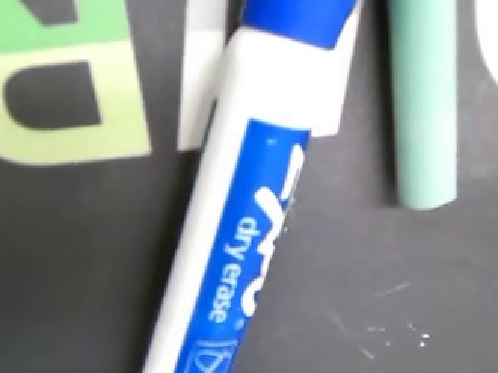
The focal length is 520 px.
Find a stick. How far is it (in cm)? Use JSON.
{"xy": [424, 29], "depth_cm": 8.1}
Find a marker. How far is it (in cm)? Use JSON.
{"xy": [231, 268], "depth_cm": 8.7}
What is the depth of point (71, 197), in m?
0.099
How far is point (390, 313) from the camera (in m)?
0.112
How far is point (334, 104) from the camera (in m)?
0.094
